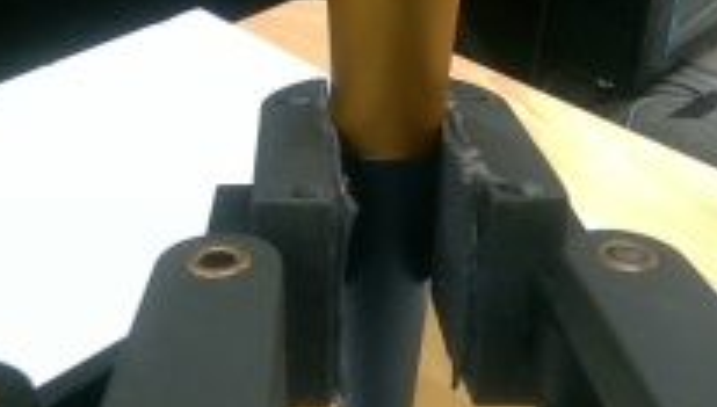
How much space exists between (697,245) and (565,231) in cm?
32.2

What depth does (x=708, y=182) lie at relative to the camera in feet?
1.336

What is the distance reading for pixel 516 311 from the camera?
83 mm

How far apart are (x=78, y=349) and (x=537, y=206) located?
280 millimetres

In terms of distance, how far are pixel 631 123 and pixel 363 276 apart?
1671 millimetres

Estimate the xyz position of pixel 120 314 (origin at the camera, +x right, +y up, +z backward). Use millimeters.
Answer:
(-105, -49, -330)

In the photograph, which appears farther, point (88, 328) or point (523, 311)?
point (88, 328)

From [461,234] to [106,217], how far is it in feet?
1.077

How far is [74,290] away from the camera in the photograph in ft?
1.127

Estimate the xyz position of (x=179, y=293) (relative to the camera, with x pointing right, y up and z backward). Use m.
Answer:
(-0.016, -0.008, -0.068)

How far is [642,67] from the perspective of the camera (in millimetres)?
1576

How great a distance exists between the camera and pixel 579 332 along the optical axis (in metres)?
0.070

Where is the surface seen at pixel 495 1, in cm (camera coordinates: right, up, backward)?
(25.9, 38.3, -143.1)

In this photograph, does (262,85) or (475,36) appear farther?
(475,36)

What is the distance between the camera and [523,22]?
1.436 m

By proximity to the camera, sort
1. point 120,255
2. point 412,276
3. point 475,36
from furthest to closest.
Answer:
point 475,36 > point 120,255 > point 412,276

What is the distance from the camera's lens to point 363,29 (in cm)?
8.4

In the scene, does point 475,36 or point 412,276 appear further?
point 475,36

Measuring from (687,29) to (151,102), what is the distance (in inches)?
61.01

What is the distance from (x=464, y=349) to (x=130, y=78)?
453mm

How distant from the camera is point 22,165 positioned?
424 millimetres

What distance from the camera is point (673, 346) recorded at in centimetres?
6.3

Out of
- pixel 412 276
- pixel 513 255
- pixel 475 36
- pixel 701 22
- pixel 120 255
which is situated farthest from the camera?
pixel 701 22
